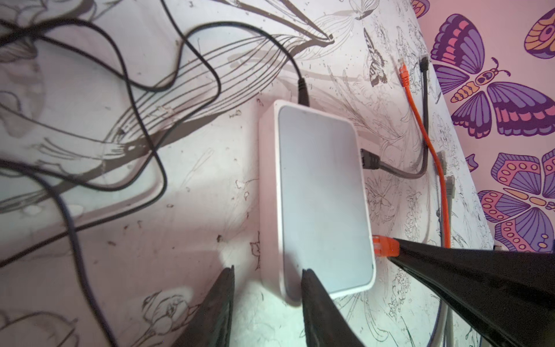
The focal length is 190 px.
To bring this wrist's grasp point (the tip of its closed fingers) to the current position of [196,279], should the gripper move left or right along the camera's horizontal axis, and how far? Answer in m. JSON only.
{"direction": "left", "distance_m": 0.032}

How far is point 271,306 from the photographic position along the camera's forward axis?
4.35 inches

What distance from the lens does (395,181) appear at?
23.3 cm

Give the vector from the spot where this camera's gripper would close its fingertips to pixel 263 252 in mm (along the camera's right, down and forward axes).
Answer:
(-1, -8, 15)

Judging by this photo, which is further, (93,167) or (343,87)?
(343,87)

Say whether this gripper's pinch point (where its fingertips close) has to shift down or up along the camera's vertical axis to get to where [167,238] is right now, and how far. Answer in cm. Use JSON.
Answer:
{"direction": "up", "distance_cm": 2.2}

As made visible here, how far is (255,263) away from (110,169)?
0.08 meters

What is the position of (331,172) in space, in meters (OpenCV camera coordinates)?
(0.041, 0.002, 0.122)

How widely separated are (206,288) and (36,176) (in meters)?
0.08

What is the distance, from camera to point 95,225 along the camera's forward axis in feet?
0.25

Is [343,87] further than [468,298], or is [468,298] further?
[343,87]

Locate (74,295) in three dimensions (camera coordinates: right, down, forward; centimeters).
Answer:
(-6.7, 4.1, 6.8)

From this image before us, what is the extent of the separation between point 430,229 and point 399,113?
159mm

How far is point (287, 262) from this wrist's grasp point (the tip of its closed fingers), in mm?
14

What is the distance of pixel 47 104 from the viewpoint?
7.5 centimetres

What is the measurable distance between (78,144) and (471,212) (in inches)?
24.09

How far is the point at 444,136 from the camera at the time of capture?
411 millimetres

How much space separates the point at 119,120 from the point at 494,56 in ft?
2.39

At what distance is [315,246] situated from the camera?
0.10m

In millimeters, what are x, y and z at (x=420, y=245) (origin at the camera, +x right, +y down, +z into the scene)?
(110, 51, 139)

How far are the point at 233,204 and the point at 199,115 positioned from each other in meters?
0.05

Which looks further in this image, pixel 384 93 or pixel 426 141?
pixel 426 141

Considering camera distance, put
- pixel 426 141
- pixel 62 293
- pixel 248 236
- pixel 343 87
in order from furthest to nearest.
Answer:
pixel 426 141
pixel 343 87
pixel 248 236
pixel 62 293

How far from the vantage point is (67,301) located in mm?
67

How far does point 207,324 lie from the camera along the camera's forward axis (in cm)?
6.3

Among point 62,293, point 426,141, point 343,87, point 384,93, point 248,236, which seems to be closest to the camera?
point 62,293

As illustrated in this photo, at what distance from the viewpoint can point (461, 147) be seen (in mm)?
522
